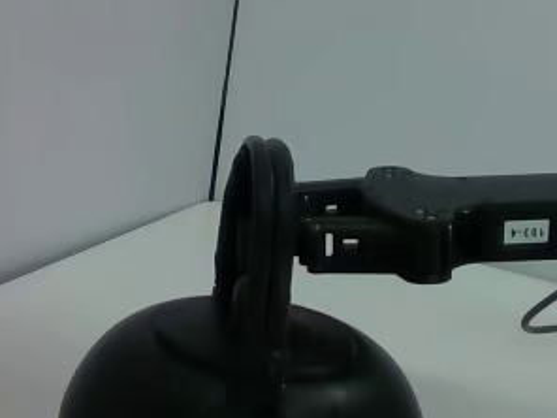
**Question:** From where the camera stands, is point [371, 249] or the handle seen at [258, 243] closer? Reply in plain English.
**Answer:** the handle seen at [258, 243]

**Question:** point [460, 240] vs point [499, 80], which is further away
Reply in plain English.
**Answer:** Point [499, 80] is the more distant one.

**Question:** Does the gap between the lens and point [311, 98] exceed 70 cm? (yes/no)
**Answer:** Yes

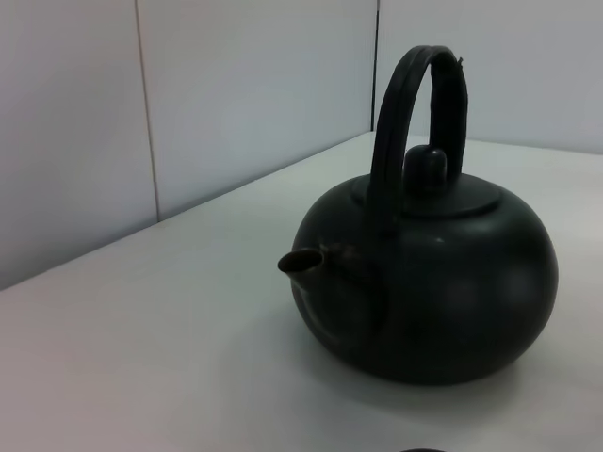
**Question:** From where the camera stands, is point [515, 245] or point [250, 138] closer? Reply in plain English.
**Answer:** point [515, 245]

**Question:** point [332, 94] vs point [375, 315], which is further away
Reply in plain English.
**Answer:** Point [332, 94] is the more distant one.

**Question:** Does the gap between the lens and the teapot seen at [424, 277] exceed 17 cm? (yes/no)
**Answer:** Yes

